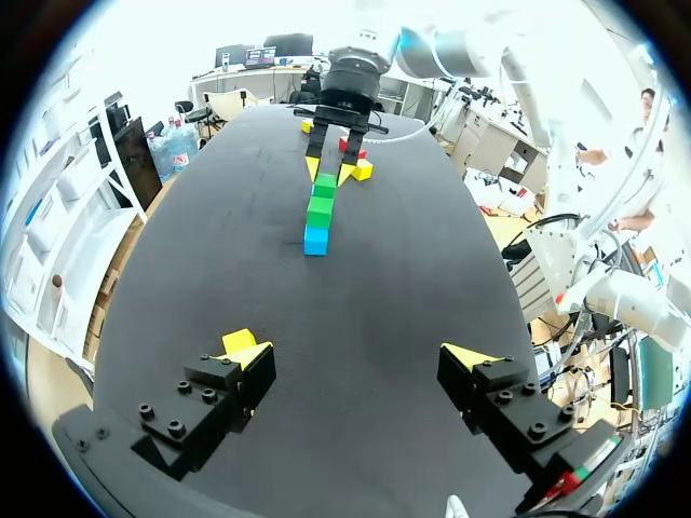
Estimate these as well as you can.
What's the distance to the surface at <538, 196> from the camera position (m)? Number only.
2.209
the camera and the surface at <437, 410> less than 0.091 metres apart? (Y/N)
N
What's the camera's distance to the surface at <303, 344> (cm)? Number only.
23.9
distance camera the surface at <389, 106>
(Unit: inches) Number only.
93.1
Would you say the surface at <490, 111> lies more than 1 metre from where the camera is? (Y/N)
Y
